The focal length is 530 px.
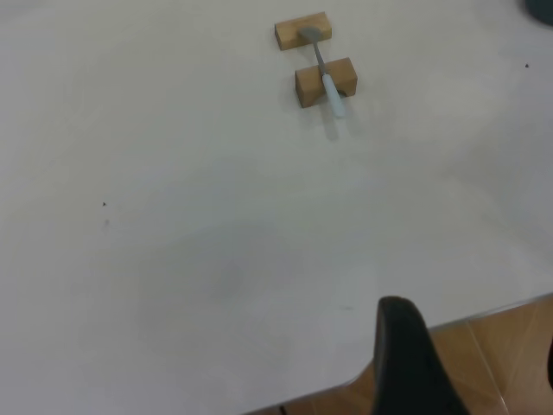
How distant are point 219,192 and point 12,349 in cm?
23.5

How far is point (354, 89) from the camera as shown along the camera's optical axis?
57.5 centimetres

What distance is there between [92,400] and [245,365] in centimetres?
13.2

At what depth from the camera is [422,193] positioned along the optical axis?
52.6 centimetres

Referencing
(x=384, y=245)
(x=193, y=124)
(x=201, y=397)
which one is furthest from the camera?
(x=193, y=124)

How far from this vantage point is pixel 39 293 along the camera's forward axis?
49.6 centimetres

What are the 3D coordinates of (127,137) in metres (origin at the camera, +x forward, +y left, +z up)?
(0.571, 0.166, 0.082)

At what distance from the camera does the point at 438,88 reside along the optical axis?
58.3cm

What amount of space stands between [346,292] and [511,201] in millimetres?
187

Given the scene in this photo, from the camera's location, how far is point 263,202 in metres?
0.529

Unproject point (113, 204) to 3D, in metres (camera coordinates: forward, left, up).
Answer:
(0.535, 0.170, 0.009)

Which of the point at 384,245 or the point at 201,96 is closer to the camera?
the point at 384,245

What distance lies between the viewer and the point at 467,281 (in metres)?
0.484

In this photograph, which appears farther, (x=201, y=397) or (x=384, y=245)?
(x=384, y=245)

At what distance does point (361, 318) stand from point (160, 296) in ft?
1.321

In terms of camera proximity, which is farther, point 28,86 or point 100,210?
point 28,86

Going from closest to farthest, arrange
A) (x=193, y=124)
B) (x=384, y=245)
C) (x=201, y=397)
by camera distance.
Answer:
1. (x=201, y=397)
2. (x=384, y=245)
3. (x=193, y=124)

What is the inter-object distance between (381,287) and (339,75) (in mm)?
229

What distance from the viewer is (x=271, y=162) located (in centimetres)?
55.0

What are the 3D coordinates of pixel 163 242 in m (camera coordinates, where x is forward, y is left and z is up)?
(0.514, 0.115, -0.028)

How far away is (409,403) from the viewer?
0.086m

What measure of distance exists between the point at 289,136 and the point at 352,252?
5.84 inches

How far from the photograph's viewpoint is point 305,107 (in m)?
0.579
